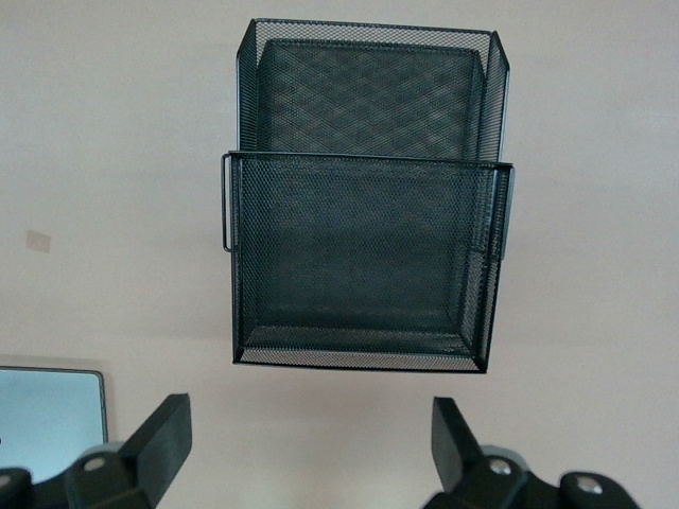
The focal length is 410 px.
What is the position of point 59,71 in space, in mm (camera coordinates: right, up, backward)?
(-334, 219, -482)

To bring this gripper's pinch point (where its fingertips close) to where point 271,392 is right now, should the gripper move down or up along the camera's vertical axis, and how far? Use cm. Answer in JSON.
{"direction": "down", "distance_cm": 12.9}

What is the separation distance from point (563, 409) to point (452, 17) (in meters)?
0.535

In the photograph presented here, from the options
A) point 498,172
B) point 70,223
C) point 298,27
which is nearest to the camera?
point 498,172

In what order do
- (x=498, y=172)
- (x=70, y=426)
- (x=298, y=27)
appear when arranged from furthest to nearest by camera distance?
(x=70, y=426), (x=298, y=27), (x=498, y=172)

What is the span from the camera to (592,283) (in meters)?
0.535

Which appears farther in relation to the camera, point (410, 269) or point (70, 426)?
point (70, 426)

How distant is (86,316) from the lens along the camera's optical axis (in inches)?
21.43

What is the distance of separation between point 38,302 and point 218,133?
332 millimetres

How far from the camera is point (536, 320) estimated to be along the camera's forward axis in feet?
1.788

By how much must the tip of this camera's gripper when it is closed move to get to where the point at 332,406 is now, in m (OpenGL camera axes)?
(-0.002, -0.150, -0.406)

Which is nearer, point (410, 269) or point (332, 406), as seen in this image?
point (410, 269)

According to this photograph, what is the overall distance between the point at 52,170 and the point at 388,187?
418 millimetres

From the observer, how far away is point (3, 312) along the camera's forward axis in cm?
54.3

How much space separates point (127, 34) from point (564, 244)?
59.1 cm

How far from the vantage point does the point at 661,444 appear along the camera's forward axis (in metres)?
0.583

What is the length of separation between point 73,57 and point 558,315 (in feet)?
2.244

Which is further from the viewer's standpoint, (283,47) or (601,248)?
(601,248)

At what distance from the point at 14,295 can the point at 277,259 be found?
355 mm

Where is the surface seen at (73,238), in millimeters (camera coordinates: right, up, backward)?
(-345, 23, -523)

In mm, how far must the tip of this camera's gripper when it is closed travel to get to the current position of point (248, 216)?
263

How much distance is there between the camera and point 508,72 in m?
0.365

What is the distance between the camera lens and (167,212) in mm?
516

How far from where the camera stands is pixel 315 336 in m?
0.444

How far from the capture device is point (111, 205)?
1.686ft

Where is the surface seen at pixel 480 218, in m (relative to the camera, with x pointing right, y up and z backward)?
(0.141, 0.038, -0.420)

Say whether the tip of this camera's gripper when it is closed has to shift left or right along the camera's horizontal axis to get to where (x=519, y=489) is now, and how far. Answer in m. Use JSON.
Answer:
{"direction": "right", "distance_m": 0.053}
